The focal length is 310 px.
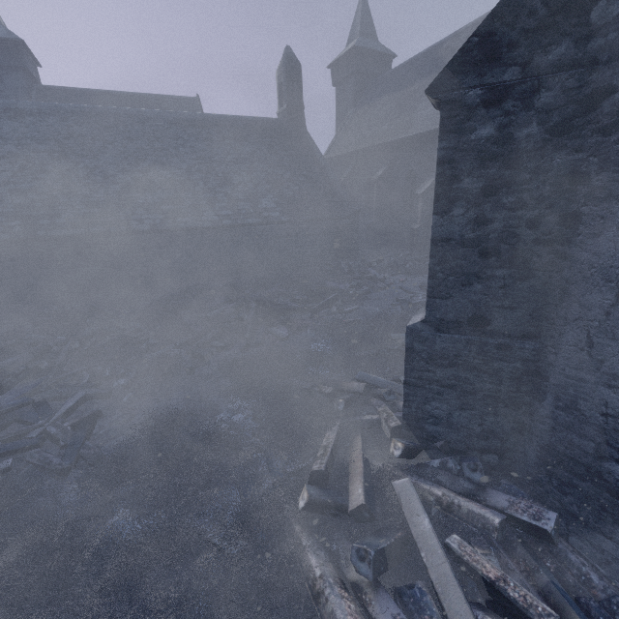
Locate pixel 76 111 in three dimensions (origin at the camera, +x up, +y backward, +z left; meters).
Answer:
(10.48, -16.41, 12.33)

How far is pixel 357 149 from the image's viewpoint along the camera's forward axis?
2253 centimetres

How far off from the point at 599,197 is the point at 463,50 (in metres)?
1.77

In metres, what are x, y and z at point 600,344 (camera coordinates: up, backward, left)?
(-0.32, -2.83, -2.65)

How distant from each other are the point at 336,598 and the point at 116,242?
14.9 m

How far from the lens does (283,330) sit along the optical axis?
9492mm

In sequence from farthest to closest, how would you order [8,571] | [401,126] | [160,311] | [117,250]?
[401,126]
[117,250]
[160,311]
[8,571]

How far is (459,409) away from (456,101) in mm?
3434

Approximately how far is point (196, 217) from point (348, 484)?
46.6 feet

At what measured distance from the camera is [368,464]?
423 centimetres

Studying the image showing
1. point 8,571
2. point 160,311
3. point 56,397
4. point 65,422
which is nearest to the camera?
point 8,571

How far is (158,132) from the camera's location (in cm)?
1722

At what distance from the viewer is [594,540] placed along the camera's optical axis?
3143 millimetres

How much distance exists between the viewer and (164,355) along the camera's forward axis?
317 inches

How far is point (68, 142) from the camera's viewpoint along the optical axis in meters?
15.1

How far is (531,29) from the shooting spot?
102 inches

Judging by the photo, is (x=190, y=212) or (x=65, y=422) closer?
(x=65, y=422)

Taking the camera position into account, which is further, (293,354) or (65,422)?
(293,354)

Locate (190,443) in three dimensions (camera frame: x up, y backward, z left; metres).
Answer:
(-2.00, -4.63, 1.79)

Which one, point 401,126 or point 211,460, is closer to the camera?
point 211,460

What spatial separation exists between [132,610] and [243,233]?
48.2ft

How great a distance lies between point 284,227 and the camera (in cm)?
1666

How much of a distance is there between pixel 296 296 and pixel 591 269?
29.4 ft
